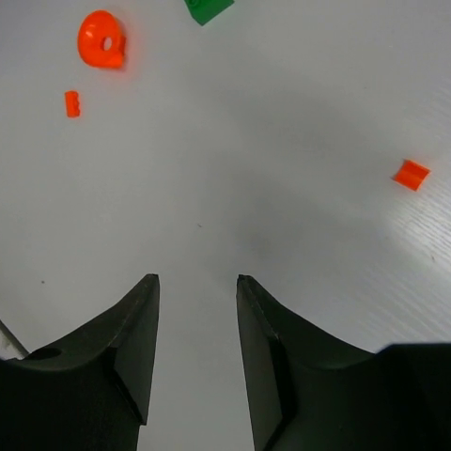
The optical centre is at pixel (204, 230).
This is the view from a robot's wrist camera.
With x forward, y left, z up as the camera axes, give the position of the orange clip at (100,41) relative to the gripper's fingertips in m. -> (0.185, 0.092, 0.193)
